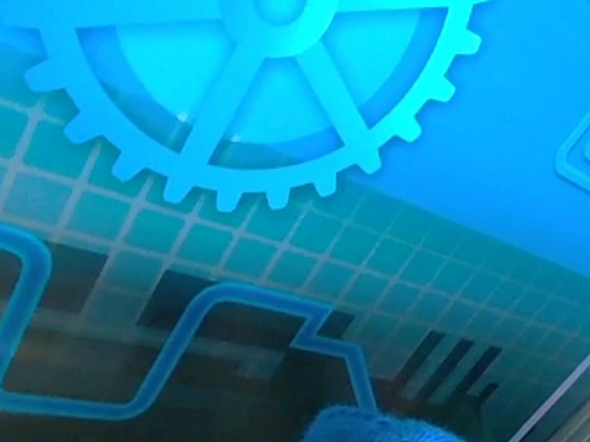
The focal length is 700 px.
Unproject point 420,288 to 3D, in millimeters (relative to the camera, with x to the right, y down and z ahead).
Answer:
(108, 59, 595)

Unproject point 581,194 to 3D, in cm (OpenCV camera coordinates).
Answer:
(25.1, -2.3, 59.3)

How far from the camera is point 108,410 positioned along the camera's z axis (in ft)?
1.816

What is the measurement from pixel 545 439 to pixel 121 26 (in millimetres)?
698

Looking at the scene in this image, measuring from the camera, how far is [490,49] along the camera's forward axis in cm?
48.1

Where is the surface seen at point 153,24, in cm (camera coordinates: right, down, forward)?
(-7.5, -10.6, 40.3)

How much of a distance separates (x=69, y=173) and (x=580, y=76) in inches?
14.43

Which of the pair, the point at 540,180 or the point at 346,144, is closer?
the point at 346,144

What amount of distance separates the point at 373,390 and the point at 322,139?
285 millimetres

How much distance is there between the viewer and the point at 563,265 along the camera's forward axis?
2.103 feet

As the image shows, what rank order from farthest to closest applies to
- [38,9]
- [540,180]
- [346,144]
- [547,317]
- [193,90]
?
[547,317] > [540,180] > [346,144] > [193,90] > [38,9]

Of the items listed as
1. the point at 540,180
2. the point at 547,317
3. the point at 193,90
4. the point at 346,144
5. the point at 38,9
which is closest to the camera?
the point at 38,9

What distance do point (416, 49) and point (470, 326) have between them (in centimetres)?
29.6

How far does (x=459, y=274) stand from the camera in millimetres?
601

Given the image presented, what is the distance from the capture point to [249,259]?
0.518 metres

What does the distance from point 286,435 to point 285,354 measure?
0.359 feet

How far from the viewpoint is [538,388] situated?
29.67 inches

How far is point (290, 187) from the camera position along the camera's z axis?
0.493 metres

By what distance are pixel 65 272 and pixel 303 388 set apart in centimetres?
24.4

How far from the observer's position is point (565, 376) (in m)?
0.756

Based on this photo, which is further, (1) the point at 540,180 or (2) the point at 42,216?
(1) the point at 540,180

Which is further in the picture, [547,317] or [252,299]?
[547,317]

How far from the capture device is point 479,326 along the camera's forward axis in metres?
0.654
